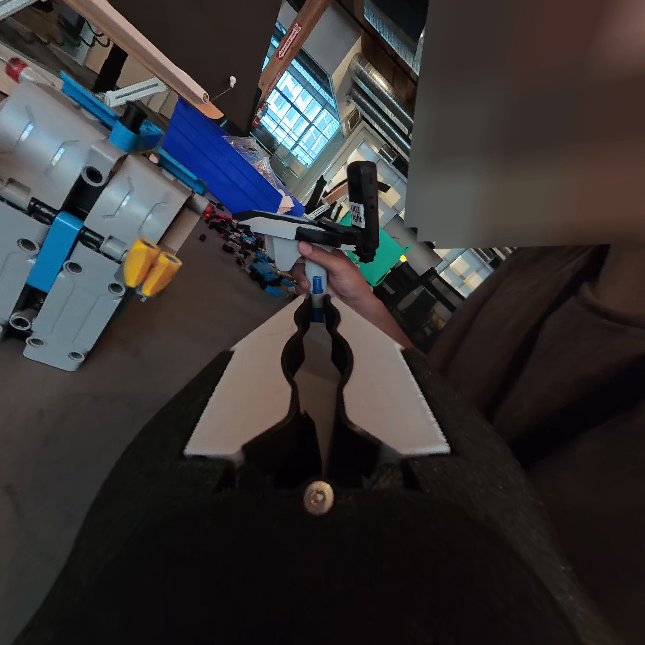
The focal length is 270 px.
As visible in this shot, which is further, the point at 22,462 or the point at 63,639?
the point at 22,462

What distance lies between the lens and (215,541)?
1.80 inches

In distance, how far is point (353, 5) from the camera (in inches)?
150.44

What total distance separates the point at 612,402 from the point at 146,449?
285 mm

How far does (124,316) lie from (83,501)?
0.121 m

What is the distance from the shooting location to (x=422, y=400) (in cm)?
7.6

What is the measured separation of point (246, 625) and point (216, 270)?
0.348m

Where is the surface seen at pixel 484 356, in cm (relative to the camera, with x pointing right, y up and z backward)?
(17.4, -3.7, -29.0)

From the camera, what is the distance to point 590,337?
0.721 ft

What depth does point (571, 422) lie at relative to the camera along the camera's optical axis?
0.209 metres

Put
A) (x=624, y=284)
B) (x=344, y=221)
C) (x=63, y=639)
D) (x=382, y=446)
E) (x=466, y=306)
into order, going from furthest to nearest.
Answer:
(x=344, y=221)
(x=466, y=306)
(x=624, y=284)
(x=382, y=446)
(x=63, y=639)

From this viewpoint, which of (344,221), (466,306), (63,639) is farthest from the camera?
(344,221)

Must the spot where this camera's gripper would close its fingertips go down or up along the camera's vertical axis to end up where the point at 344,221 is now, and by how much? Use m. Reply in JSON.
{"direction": "up", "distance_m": 0.526}

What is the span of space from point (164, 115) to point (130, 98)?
167.76 inches

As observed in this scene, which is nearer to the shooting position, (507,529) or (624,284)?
(507,529)

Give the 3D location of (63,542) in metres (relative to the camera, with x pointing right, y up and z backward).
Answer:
(-0.097, -0.082, -0.101)

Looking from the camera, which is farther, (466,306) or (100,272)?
(466,306)

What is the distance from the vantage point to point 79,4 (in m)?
0.270

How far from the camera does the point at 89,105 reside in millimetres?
117

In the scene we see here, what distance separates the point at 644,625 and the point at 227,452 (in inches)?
10.99

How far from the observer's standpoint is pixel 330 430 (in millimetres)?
271

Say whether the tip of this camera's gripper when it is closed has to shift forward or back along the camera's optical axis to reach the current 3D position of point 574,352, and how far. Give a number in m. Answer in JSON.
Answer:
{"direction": "forward", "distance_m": 0.070}

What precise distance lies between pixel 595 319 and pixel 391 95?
5.847 metres

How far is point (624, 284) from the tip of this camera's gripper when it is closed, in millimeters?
250

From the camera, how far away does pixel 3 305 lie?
0.388ft

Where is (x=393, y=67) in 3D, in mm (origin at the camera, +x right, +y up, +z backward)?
(1162, 4178, -4426)

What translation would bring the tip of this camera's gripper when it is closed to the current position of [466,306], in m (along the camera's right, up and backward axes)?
(0.189, 0.007, -0.203)
